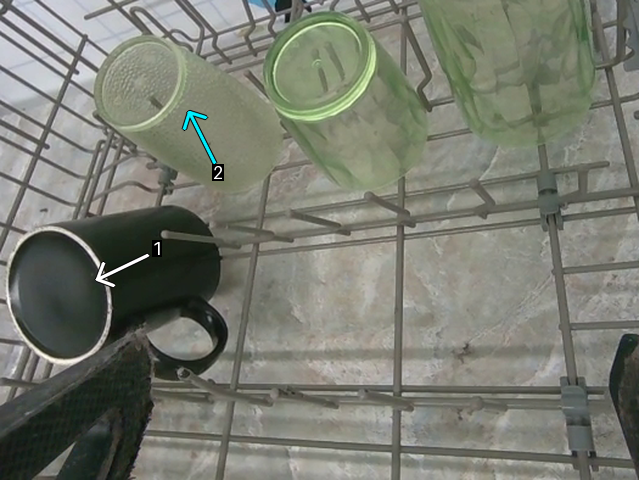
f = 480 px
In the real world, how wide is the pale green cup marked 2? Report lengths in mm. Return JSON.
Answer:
{"result_mm": 68}
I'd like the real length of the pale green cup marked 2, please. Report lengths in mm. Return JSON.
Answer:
{"result_mm": 128}
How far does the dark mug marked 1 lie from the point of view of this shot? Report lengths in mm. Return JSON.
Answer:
{"result_mm": 257}
